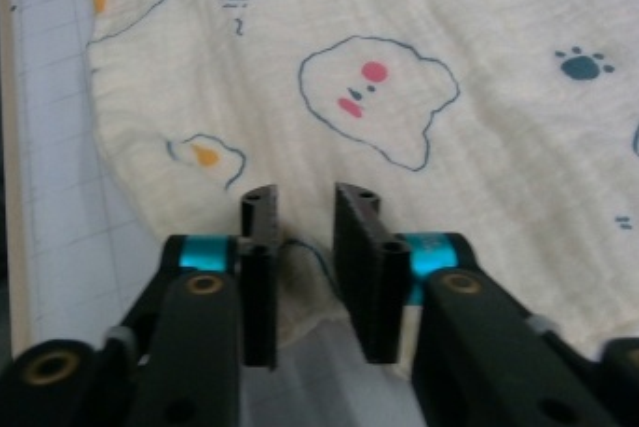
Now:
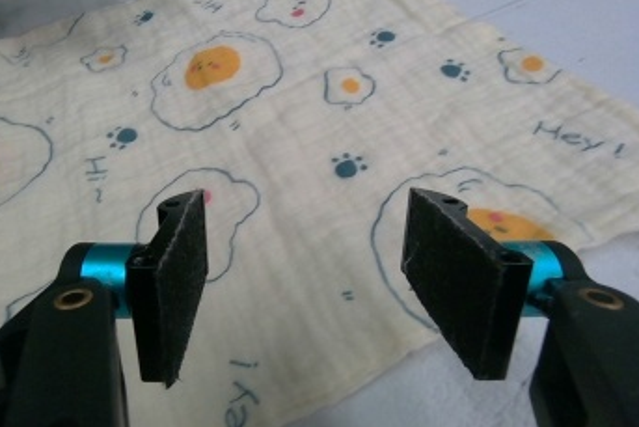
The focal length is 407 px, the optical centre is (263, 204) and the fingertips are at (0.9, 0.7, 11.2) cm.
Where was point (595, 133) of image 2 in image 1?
out of view
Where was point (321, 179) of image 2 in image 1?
[543, 78]
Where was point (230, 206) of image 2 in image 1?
[416, 89]
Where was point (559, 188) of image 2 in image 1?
out of view
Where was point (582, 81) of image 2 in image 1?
out of view
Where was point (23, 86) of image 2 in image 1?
out of view
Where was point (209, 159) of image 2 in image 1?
[379, 27]
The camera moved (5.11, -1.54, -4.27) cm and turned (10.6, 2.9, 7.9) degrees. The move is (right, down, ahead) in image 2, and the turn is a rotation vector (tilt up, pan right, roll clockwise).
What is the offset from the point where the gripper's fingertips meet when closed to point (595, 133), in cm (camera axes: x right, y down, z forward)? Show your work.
Same point in image 1: out of view, so can't triangulate
Depth ≈ 17.6 cm
Right of the camera = (x - centre x) · depth / focal length = (595 - 263) · 17.6 / 407 = 14.4 cm
Down from the camera = (y - centre y) · depth / focal length = (133 - 204) · 17.6 / 407 = -3.1 cm
From the fingertips = (right, down, depth) - fingertips = (14.4, -3.1, 17.6) - (0.9, 0.7, 11.2) = (13.5, -3.8, 6.4) cm
Would closing now pinch that exact spot? no
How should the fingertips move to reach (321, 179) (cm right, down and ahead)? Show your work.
Same point in image 1: (543, 78)
Lens distortion: small
Without the rotation = (543, 78) rotated by (-10.6, -2.9, -7.9) degrees = (489, 127)
Disparity in x = 489 - 321 = 168 px
Pixels from centre = 489 - 263 = 226 px
Depth = (focal length · move right - pixels from centre · move ahead) / disparity = (407 · 5.11 - 226 · (-4.27)) / 168 = (2079.77 - (-965.02)) / 168 = 3044.79 / 168 = 18.1 cm
Right of the camera = (x - centre x) · depth / focal length = (321 - 263) · 18.1 / 407 = 2.6 cm
Down from the camera = (y - centre y) · depth / focal length = (179 - 204) · 18.1 / 407 = -1.1 cm
From the fingertips = (right, down, depth) - fingertips = (2.6, -1.1, 18.1) - (0.9, 0.7, 11.2) = (1.7, -1.8, 6.9) cm
Would closing now pinch that exact spot? no
